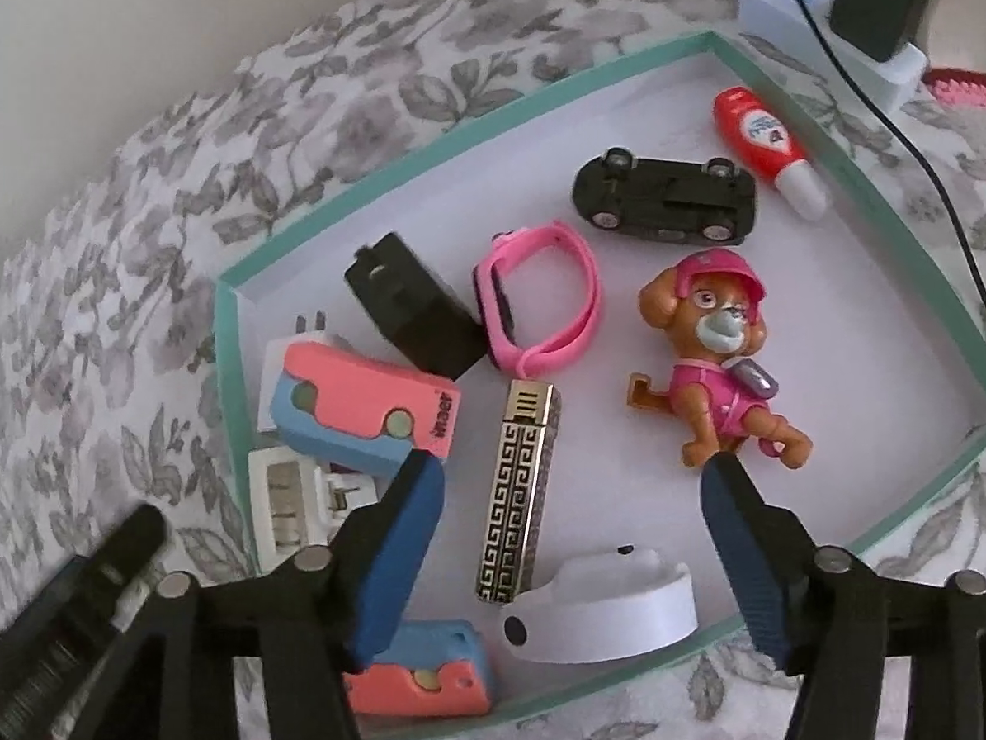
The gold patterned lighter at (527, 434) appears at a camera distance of 17 cm.
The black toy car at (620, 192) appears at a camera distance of 20 cm.
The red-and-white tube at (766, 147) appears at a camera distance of 20 cm.
